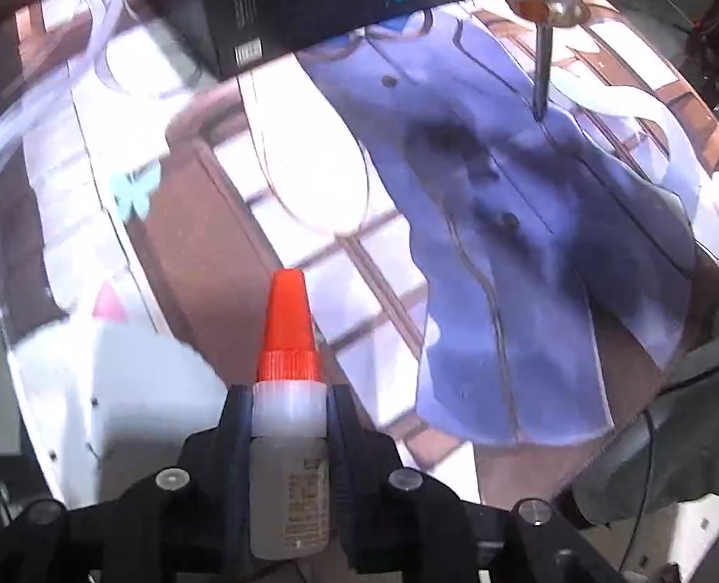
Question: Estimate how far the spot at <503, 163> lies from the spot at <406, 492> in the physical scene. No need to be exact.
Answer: about 147 mm

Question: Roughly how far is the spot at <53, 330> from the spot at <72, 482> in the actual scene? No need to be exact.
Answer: about 58 mm

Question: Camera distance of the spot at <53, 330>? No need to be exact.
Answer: about 131 mm

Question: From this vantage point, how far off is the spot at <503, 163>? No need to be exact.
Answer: about 176 mm

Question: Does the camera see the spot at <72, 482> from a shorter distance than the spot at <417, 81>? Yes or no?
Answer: yes

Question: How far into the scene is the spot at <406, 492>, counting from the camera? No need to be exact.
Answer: about 77 mm

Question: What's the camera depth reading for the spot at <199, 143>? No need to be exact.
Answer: about 163 mm

